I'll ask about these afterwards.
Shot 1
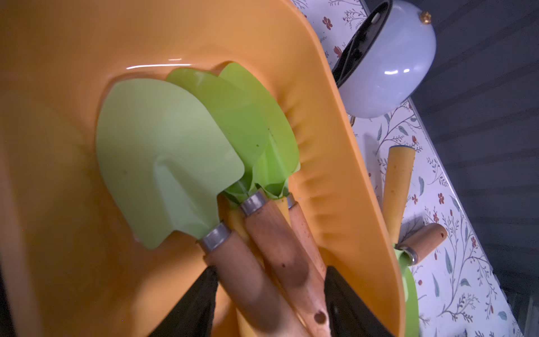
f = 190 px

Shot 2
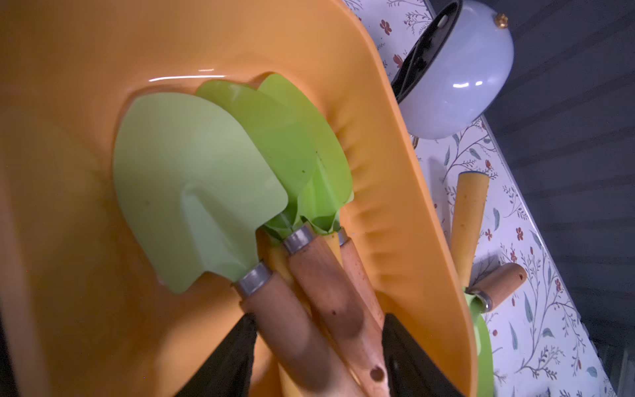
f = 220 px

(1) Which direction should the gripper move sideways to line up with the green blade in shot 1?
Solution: left
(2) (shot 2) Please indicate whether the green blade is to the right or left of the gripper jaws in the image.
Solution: left
